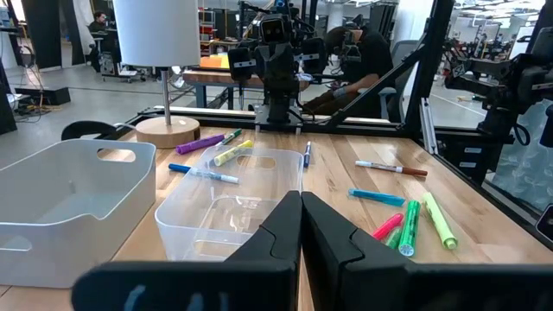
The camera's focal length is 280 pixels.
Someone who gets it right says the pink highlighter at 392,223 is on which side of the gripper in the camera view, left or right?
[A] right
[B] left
A

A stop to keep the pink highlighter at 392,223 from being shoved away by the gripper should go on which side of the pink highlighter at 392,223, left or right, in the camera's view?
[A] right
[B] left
A

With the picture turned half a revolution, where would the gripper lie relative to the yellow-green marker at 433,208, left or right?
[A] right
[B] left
A

